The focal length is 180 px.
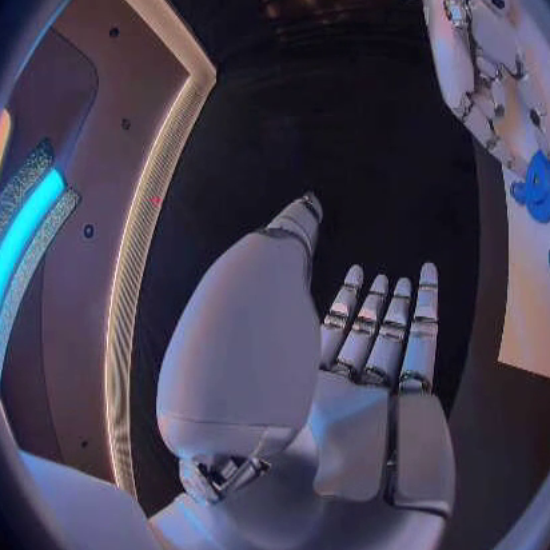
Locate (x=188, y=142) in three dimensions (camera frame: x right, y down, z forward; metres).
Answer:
(-0.640, -0.751, 1.104)

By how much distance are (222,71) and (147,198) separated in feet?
3.544

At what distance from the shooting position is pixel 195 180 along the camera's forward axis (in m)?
0.941

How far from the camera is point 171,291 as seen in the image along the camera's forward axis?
866 millimetres

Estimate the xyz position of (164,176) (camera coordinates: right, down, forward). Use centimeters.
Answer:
(-77.7, -52.7, 107.1)

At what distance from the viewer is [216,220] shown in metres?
0.795

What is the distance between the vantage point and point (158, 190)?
3.455 ft

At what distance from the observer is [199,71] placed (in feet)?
3.511

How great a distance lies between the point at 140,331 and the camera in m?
0.978

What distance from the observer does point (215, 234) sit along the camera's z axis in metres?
0.791

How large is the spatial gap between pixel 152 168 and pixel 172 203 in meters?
0.304

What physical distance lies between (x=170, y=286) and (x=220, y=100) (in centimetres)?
104.8

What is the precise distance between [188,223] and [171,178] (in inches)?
18.63

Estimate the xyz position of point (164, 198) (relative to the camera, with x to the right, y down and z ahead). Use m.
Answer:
(-0.765, -0.406, 1.088)

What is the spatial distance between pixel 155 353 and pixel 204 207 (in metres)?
0.692

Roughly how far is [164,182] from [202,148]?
1.117 ft

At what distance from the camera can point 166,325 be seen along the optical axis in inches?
33.48

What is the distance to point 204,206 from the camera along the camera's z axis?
0.853 meters
